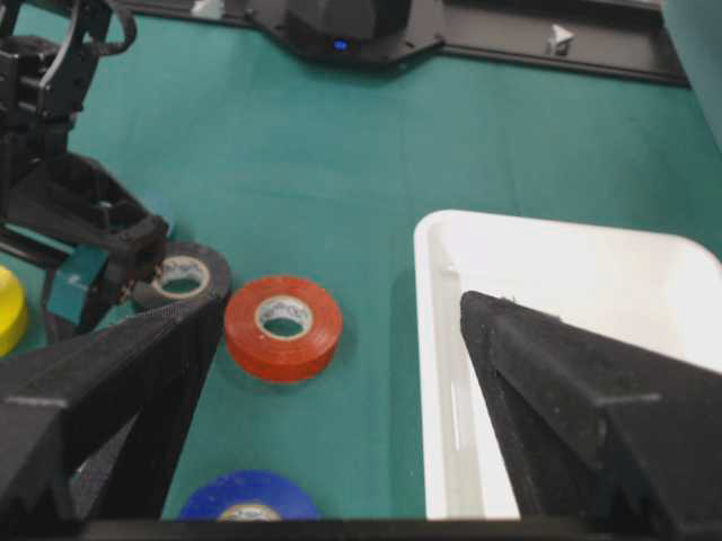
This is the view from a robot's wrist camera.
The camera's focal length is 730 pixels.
Guess how far pixel column 518, row 182 is from the lens. [cm] Tell me briefly.
Answer:
61.0 centimeters or so.
Guess how far pixel column 714, row 130 is from the lens. [cm] Tell me briefly.
Answer:
68.0 centimeters or so.
Guess how far pixel column 350, row 471 is from the lens. [cm] Tell me briefly.
Answer:
40.8 centimeters or so.
Guess how far pixel column 438, row 99 is from the lens. [cm] Tell me briefly.
Answer:
68.3 centimeters or so.
Guess how far pixel column 67, row 168 is from the lens. [cm] Tell me briefly.
Answer:
36.0 centimeters or so.
Guess how far pixel column 390, row 431 is from the lens. [cm] Tell me briefly.
Answer:
42.9 centimeters or so.
